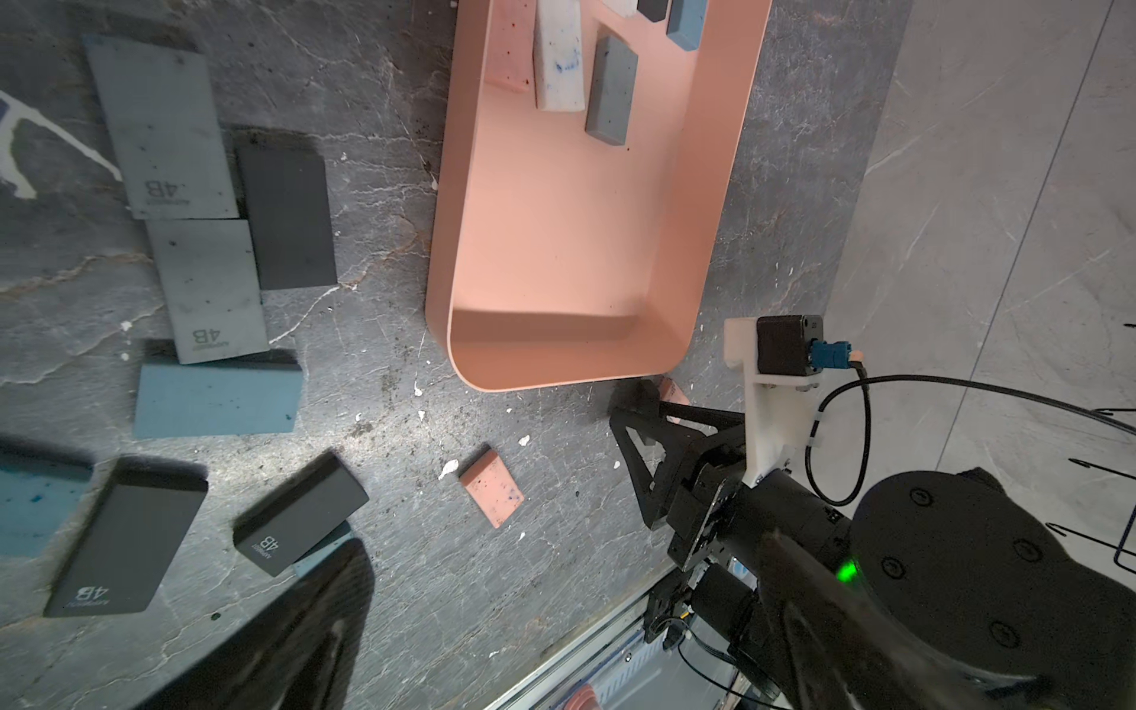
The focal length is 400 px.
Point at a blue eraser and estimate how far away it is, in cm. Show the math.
Position in the image: (215, 397)
Endpoints: (217, 434), (220, 361)
Size in pixels = sqrt((220 - 217)**2 + (434 - 361)**2) = 73 px
Real size ~ 2.5 cm
Distance from the camera = focal length * real size / size in pixels = 400 * 2.5 / 73 = 13.7 cm
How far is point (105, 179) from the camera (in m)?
0.116
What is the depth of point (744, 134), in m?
0.334
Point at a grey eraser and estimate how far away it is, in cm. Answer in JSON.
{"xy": [617, 63], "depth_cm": 21.2}
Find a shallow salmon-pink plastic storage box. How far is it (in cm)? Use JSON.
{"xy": [577, 225], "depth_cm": 23.5}
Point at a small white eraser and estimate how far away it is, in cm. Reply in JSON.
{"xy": [558, 42], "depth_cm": 19.0}
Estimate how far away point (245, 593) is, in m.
0.170
